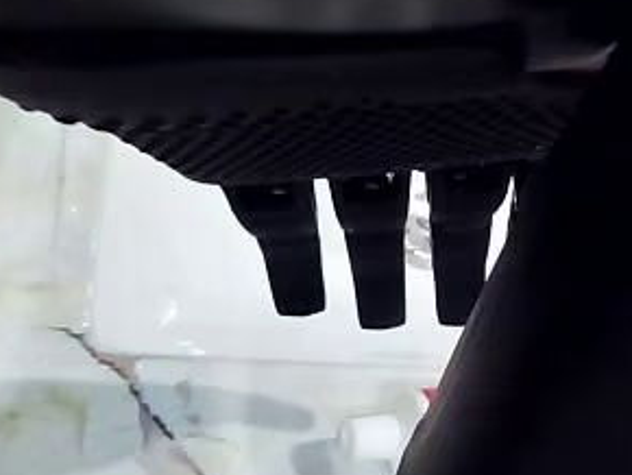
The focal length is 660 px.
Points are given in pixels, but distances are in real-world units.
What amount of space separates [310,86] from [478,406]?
0.037 metres

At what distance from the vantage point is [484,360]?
0.198 ft

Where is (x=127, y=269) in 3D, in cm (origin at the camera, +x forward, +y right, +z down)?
(28.1, -7.4, 1.4)

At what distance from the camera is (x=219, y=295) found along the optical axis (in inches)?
11.18

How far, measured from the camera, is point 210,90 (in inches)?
2.85

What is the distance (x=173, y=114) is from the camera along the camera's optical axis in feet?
0.253

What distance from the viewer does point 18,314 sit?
0.833 ft

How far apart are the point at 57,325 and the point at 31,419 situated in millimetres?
38

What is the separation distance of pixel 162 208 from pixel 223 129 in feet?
0.776

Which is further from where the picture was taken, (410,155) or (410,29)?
(410,155)

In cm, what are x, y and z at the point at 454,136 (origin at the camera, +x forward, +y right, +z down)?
(7.8, 1.6, -1.2)

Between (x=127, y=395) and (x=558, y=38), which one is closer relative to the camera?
(x=558, y=38)

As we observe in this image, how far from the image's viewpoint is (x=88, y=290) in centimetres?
26.8

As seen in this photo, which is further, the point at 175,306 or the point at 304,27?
the point at 175,306

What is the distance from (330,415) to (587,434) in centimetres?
20.7

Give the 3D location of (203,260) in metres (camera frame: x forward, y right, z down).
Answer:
(0.295, -0.047, 0.011)

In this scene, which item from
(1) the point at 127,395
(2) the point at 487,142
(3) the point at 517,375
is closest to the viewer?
(3) the point at 517,375

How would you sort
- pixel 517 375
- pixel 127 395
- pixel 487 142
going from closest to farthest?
1. pixel 517 375
2. pixel 487 142
3. pixel 127 395

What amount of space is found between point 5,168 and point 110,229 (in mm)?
48

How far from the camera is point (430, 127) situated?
0.076 metres

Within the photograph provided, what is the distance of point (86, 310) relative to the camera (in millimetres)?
261

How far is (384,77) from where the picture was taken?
68 millimetres

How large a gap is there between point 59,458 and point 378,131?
18.7 centimetres
